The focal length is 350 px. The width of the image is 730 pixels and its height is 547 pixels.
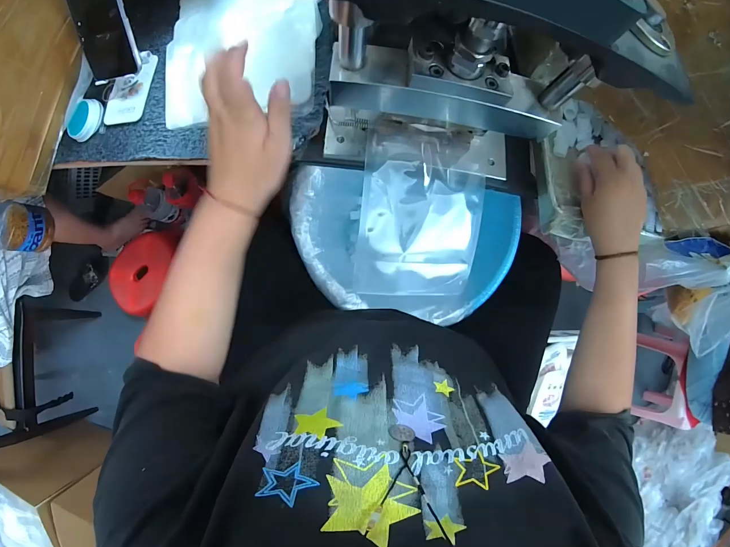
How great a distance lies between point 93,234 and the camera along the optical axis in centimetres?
87.9

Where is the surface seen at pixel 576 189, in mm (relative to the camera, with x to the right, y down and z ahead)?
(270, -104, 379)

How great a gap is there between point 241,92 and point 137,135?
215 mm

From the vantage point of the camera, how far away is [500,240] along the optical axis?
561 millimetres

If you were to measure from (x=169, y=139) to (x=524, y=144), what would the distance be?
46.0 centimetres

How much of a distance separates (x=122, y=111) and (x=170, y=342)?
31.5cm

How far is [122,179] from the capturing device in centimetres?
78.5

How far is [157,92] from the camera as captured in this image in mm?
360

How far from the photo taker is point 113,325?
100.4cm

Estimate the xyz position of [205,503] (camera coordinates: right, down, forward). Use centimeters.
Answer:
(-10.7, 16.3, 18.9)

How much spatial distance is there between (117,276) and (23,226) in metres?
0.470

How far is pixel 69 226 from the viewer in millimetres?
817

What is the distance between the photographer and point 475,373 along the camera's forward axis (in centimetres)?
40.9

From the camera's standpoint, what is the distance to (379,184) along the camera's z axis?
1.106ft

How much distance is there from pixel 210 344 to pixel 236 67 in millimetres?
273

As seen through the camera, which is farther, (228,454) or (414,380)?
(414,380)

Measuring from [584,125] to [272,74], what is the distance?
0.409 meters

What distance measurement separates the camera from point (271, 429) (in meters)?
0.288

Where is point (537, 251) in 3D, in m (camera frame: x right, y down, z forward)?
(0.316, -0.039, 0.586)
